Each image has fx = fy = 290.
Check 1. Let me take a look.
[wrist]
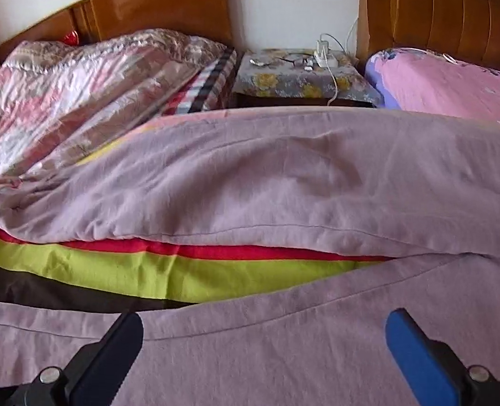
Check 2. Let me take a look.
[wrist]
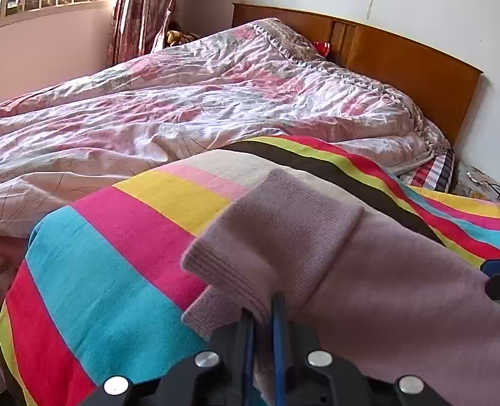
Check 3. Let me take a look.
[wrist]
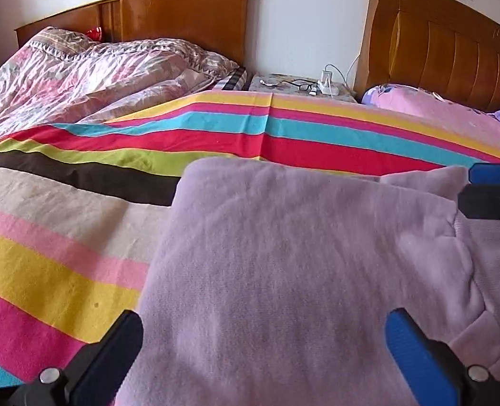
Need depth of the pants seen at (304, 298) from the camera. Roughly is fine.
About 148 millimetres

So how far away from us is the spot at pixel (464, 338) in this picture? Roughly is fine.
About 124 millimetres

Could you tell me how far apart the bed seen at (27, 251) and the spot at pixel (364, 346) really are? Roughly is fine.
About 235 millimetres

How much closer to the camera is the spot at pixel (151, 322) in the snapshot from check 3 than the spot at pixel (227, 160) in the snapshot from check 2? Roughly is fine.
159 millimetres

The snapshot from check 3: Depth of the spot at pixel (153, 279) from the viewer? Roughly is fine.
About 156 millimetres

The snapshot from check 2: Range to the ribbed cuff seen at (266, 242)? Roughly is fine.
About 142 millimetres

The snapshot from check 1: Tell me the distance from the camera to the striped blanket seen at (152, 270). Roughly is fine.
About 221 millimetres

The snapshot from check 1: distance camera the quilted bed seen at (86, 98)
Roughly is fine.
About 802 millimetres

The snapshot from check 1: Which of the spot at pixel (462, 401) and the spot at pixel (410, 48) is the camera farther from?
The spot at pixel (410, 48)

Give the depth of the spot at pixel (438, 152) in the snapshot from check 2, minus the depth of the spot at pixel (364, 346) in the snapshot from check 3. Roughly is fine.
983 millimetres

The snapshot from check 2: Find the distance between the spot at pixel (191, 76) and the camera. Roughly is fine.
About 1147 millimetres

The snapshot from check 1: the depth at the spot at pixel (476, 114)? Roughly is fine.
About 614 millimetres

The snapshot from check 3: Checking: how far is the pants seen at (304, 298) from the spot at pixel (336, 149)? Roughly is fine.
About 243 millimetres

